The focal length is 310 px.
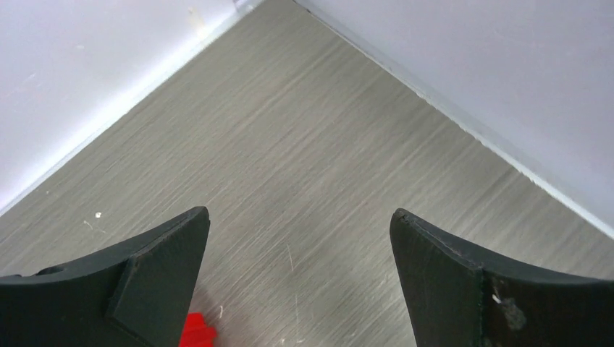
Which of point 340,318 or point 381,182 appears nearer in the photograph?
point 340,318

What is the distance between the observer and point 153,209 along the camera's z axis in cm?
37.8

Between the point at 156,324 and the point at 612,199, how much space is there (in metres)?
0.373

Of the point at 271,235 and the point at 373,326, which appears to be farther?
the point at 271,235

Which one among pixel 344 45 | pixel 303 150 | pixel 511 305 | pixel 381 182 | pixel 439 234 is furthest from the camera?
pixel 344 45

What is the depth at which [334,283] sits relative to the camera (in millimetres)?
316

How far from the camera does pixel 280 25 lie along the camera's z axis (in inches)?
17.16

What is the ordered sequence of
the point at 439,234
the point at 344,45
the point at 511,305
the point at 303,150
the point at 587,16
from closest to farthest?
1. the point at 511,305
2. the point at 439,234
3. the point at 587,16
4. the point at 303,150
5. the point at 344,45

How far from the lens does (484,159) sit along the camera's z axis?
329mm

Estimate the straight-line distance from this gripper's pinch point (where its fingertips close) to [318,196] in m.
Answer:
0.200

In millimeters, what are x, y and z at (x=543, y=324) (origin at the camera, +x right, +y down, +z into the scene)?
(43, 27, 56)

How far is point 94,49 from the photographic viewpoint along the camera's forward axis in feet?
1.281

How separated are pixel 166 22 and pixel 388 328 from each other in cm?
46.7

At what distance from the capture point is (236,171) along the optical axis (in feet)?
1.231

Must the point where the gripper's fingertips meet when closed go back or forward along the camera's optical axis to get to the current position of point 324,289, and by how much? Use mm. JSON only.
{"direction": "forward", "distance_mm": 166}

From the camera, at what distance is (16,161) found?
41.6 cm

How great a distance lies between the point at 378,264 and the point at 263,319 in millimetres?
128

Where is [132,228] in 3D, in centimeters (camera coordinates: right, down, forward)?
(-20.6, 6.1, 37.5)

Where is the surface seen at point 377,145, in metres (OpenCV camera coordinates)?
(0.084, -0.036, 0.355)

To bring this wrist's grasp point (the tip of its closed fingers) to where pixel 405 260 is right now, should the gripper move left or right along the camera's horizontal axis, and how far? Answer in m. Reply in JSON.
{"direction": "right", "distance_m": 0.045}

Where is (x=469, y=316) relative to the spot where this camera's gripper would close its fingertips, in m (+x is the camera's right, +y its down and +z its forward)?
(0.046, 0.018, -0.070)

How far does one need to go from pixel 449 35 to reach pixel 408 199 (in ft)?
0.549

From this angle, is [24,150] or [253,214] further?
[24,150]

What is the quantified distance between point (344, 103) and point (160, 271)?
319mm

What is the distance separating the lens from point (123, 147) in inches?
16.39

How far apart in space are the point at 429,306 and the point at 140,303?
9.1 cm

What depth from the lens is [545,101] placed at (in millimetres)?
270
